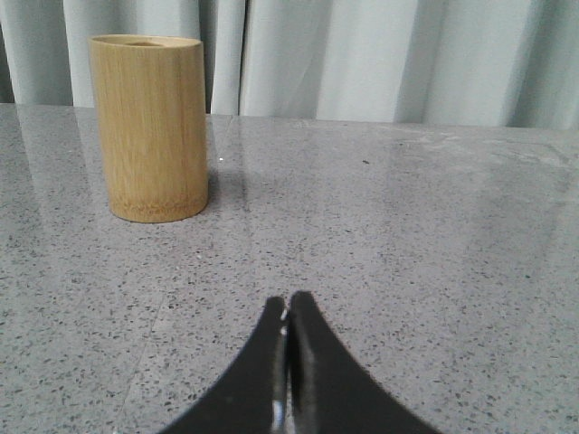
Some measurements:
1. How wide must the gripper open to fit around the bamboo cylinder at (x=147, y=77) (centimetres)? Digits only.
7.3
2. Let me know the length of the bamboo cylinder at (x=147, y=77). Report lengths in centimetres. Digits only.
14.5
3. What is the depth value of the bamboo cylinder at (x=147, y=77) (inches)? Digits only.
11.5
